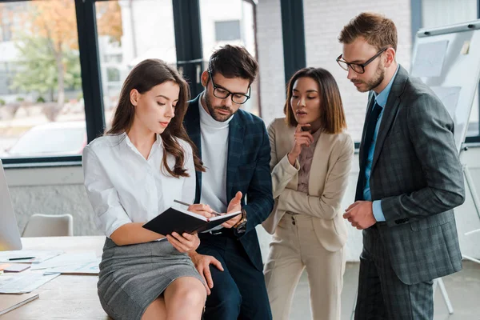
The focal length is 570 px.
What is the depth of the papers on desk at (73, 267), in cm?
248.4
